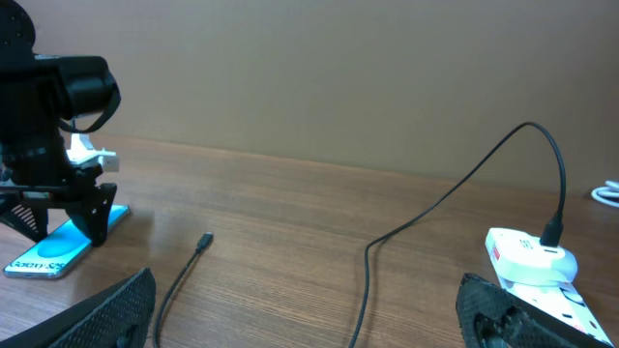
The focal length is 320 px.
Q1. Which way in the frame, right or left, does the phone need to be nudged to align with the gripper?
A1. right

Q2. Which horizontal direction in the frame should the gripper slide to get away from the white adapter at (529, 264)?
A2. left

